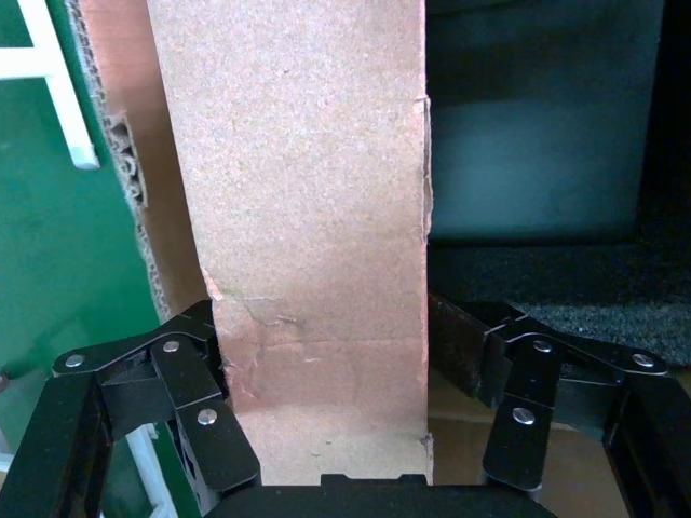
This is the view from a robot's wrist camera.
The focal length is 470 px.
What depth would a depth sensor at the camera report for the small cardboard box at x=305, y=194?
About 0.112m.
the spot at pixel x=542, y=134 further than 0.2m from cam
Yep.
Order the spot at pixel x=220, y=464 and the spot at pixel x=419, y=177 by distance to the camera: which is closest?
The spot at pixel x=220, y=464.
From where this photo was taken, how far away is the spot at pixel x=132, y=113?
About 0.156m.
how far the spot at pixel x=220, y=464 from the small cardboard box at x=305, y=194
About 0.061m.
What's the as-the-crow-flies distance from the spot at pixel x=132, y=113 to the spot at pixel x=542, y=134?
About 0.293m.
What's the 3D distance the spot at pixel x=346, y=56 to the spot at pixel x=328, y=173?
About 0.025m.
